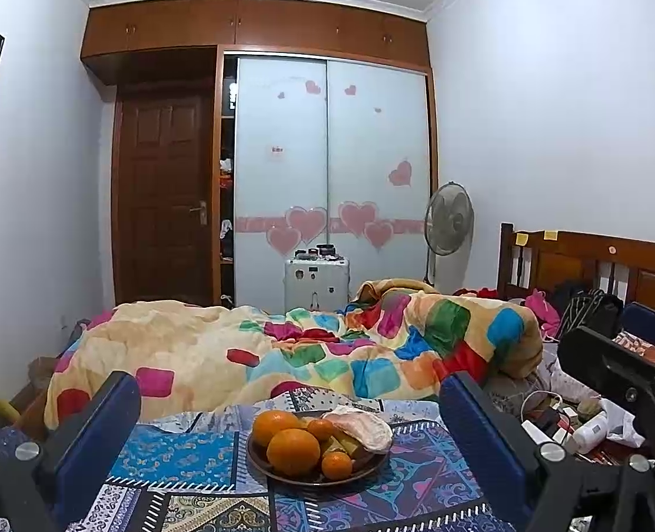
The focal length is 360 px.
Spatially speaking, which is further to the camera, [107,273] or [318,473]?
[107,273]

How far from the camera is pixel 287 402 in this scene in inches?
25.94

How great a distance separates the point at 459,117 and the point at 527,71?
2.310 feet

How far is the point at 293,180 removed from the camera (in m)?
2.308

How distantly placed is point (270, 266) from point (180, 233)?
35.93 inches

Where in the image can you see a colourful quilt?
[290, 351]

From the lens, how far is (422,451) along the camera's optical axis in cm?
45.5

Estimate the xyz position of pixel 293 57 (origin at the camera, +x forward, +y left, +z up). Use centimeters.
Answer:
(218.7, 19.8, 143.3)

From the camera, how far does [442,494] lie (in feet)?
1.179

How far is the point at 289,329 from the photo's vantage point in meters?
1.217

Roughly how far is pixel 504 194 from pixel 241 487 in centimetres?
193.8

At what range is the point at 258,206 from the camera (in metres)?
2.279

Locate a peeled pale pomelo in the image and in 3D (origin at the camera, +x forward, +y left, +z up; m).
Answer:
(363, 426), at (0.440, -0.051, -0.209)

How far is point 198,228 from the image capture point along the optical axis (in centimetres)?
272.3

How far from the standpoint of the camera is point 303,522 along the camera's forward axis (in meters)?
0.320

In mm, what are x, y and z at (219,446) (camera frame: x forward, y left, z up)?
(460, 151, -261)

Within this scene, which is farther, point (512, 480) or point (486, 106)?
point (486, 106)

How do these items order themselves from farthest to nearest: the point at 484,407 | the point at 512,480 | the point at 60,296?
the point at 60,296 → the point at 484,407 → the point at 512,480

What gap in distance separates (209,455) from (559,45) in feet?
6.567
